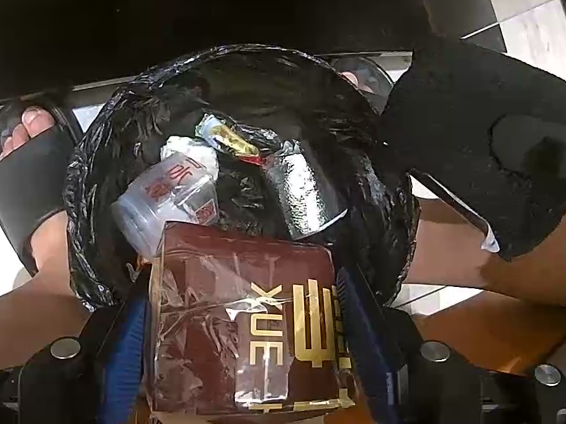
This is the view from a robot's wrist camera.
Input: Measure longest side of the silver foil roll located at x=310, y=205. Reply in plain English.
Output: Measured end to end, the silver foil roll located at x=310, y=205 is approximately 8.4cm.
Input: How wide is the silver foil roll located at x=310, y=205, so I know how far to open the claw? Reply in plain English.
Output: For the silver foil roll located at x=310, y=205, the width is 4.9cm.
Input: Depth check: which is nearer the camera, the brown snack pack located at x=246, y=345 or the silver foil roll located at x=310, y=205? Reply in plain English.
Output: From the camera's viewpoint, the closer of the brown snack pack located at x=246, y=345 and the silver foil roll located at x=310, y=205 is the brown snack pack.
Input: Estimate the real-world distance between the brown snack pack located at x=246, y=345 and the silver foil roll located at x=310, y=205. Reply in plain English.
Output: The direct distance between the brown snack pack located at x=246, y=345 and the silver foil roll located at x=310, y=205 works out to 28.6cm.
